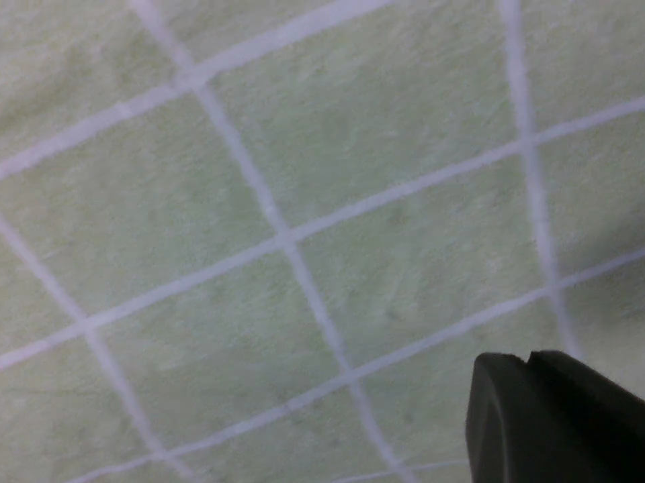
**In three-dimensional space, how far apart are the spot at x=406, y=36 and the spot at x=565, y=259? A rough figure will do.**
65 millimeters

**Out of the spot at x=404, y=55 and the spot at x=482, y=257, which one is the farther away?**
the spot at x=482, y=257

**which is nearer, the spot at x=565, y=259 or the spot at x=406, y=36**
the spot at x=406, y=36

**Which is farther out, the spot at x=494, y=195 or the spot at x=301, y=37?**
the spot at x=494, y=195

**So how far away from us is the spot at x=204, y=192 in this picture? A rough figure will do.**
124 millimeters

